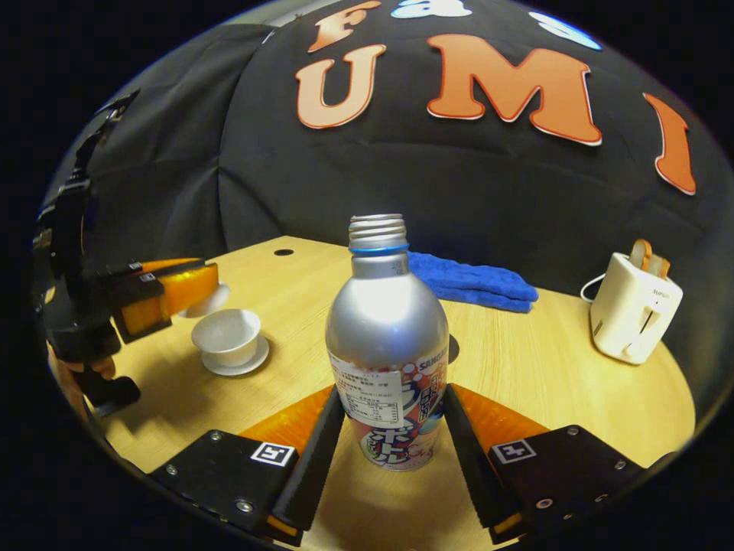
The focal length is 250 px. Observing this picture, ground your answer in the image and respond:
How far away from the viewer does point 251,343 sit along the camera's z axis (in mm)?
257

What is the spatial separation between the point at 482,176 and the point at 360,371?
0.468m

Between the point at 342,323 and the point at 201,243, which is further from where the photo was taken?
the point at 201,243

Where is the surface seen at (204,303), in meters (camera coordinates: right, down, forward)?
(-0.177, 0.032, 0.221)

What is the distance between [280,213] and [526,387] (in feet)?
2.502

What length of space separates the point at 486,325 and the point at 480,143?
386 millimetres

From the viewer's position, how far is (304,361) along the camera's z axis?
0.284m

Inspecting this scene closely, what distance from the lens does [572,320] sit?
0.339 metres

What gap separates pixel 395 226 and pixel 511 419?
121 mm

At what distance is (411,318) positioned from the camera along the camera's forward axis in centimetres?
9.6

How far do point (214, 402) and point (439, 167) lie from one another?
574 mm

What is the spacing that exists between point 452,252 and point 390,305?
46.7cm

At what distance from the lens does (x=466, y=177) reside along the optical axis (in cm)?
42.5

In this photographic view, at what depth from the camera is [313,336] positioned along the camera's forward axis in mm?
333

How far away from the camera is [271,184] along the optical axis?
0.662 m

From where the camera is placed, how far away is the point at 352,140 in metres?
0.491

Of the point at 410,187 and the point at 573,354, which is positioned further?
the point at 410,187

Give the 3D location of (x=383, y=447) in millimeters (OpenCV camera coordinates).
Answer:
(7, 113, 109)

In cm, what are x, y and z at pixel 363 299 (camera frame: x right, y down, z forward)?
(-0.1, 1.1, 10.0)

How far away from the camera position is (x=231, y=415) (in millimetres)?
193

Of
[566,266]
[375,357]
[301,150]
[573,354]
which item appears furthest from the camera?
[301,150]

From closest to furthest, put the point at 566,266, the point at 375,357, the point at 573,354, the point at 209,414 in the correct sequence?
the point at 375,357 → the point at 209,414 → the point at 573,354 → the point at 566,266

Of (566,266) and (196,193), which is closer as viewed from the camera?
(566,266)
